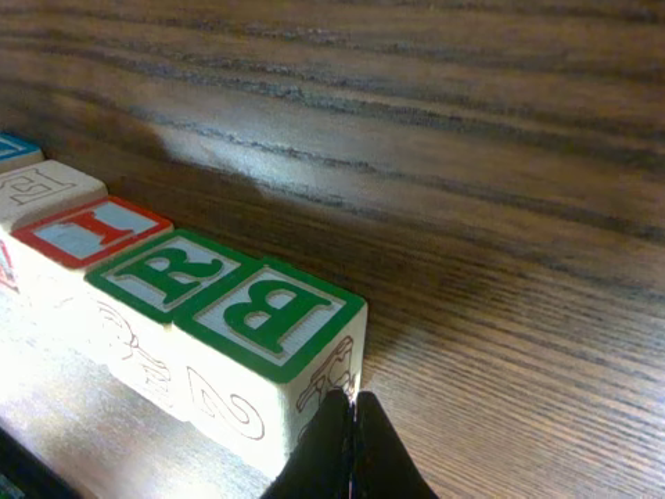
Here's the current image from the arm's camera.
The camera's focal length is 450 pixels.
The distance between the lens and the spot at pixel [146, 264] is 11 cm.
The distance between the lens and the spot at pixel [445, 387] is 10 cm.
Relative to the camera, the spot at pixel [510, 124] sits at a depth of 7 cm.
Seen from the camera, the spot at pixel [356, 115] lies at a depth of 8 cm.
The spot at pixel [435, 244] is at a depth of 8 cm.
